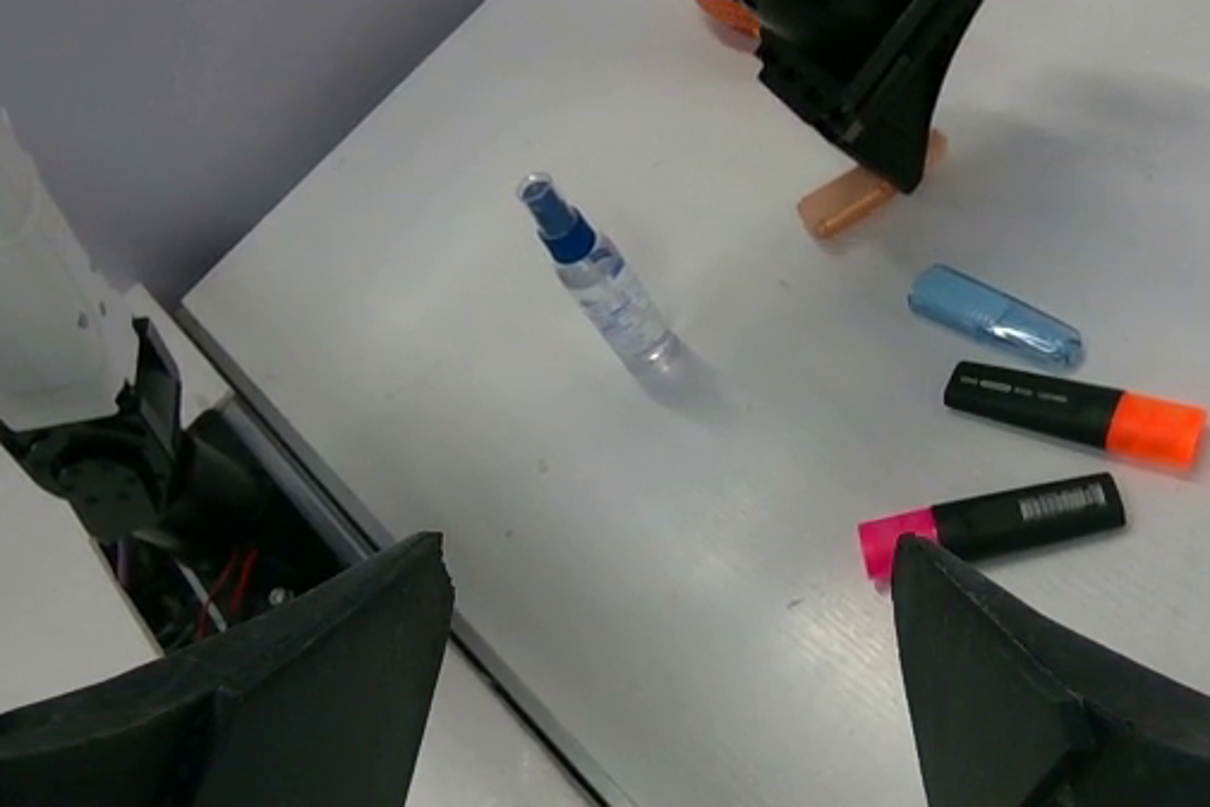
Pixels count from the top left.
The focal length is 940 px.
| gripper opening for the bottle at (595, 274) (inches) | 1.2 |
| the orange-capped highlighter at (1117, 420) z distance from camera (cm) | 38.0 |
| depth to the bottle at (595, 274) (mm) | 442 |
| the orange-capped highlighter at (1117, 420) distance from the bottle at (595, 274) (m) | 0.238 |
